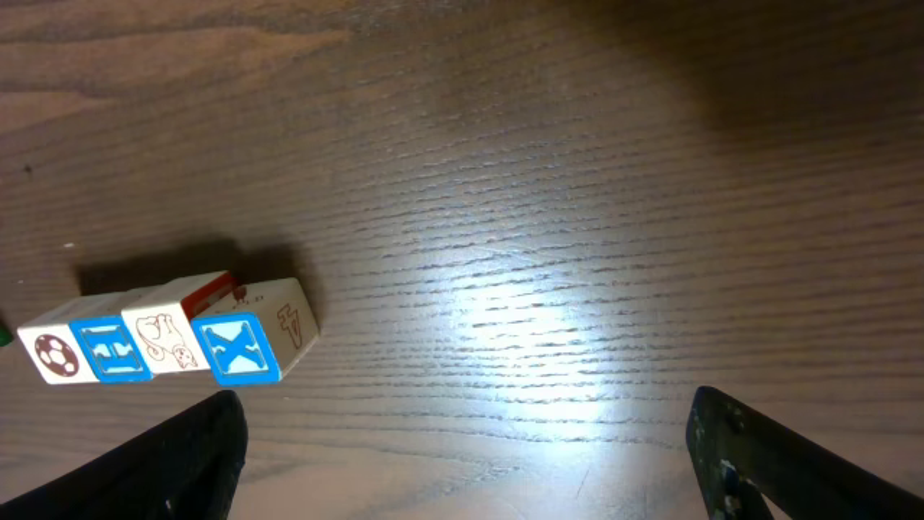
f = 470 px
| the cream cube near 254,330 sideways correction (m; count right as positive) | -0.073 |
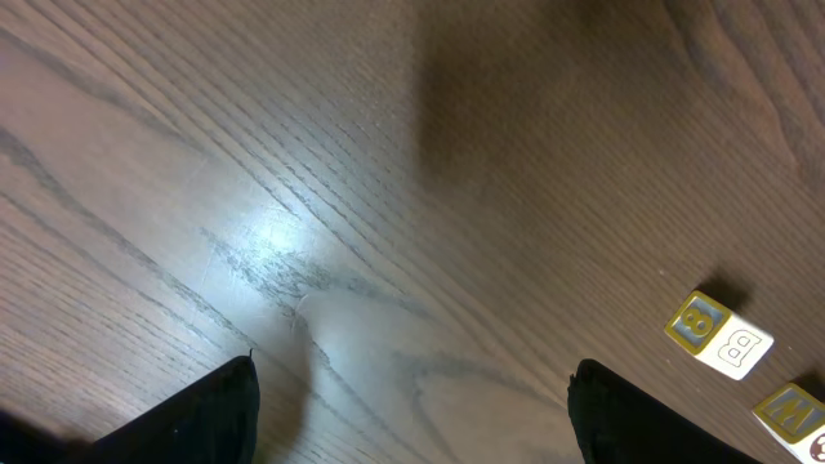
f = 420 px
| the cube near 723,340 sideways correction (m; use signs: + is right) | +0.156 |
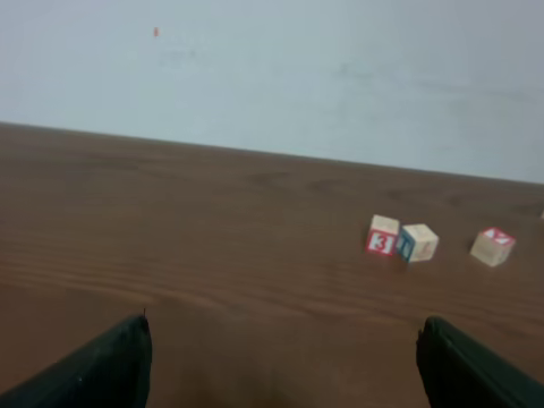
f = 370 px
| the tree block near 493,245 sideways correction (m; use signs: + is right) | +0.230 |
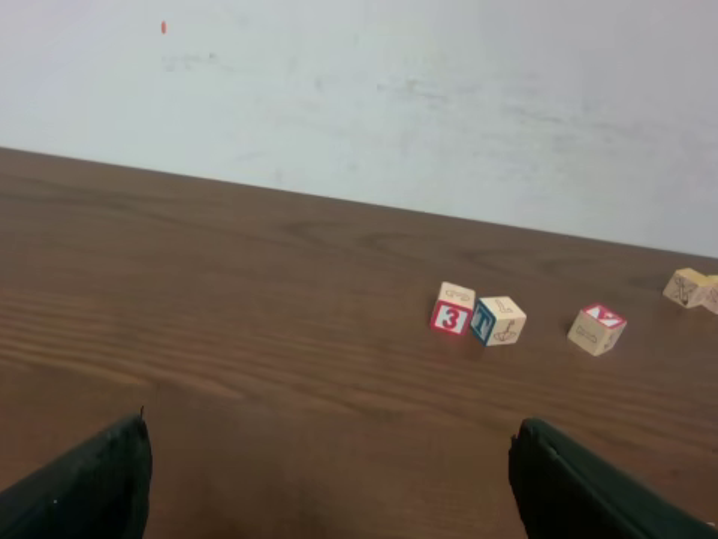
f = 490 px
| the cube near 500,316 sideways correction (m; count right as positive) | +0.134 |
